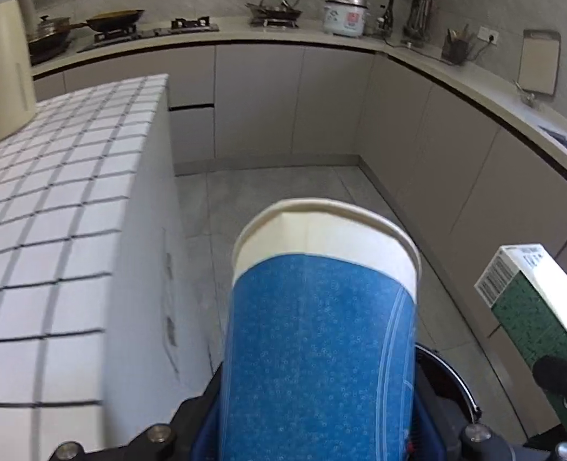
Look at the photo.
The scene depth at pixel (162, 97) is 410 mm.
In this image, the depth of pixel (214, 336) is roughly 1061 mm.
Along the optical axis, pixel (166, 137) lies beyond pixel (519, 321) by 315 mm.
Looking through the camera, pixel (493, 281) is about 166 mm away.
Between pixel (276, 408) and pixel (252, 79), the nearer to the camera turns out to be pixel (276, 408).
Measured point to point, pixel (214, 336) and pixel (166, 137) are 781 mm apart.
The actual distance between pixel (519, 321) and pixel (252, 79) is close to 1621 mm.
